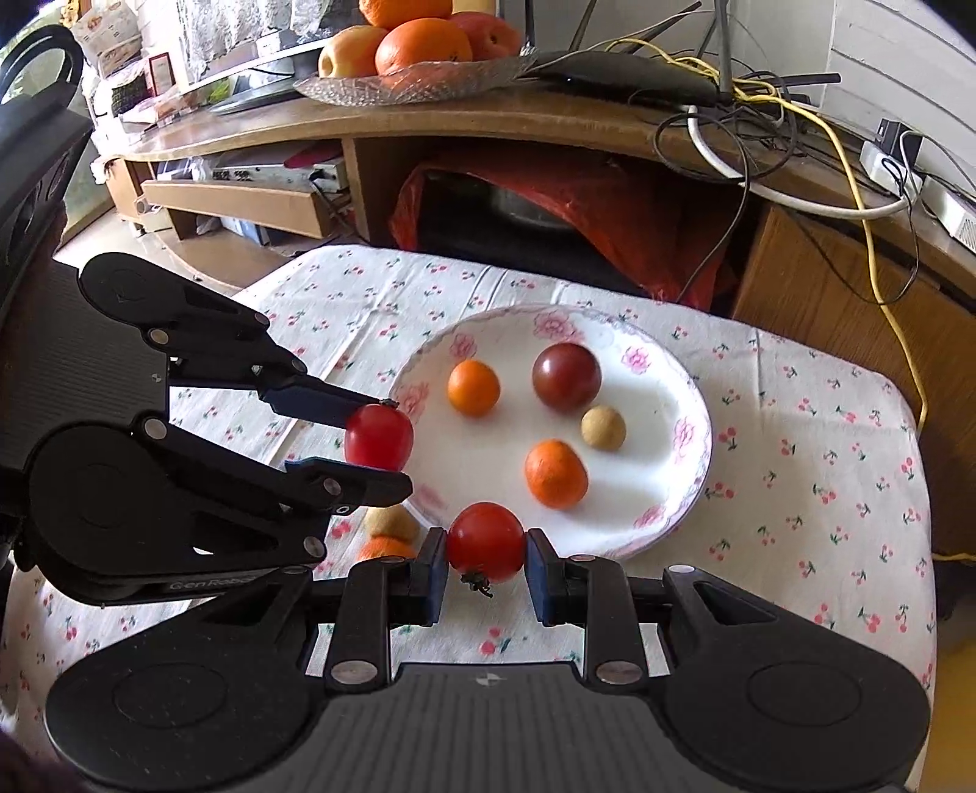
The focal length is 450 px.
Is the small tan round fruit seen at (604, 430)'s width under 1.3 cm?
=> No.
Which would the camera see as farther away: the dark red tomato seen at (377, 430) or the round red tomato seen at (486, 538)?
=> The dark red tomato is farther.
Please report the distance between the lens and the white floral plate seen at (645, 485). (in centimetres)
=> The depth is 23.7 cm.
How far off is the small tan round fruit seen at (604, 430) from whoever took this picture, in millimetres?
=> Depth: 244 mm.
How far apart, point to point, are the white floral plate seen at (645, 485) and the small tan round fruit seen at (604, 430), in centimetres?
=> Estimated: 3.8 cm.
